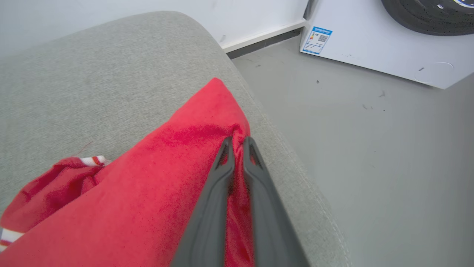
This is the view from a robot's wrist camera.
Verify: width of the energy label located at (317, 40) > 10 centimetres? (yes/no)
no
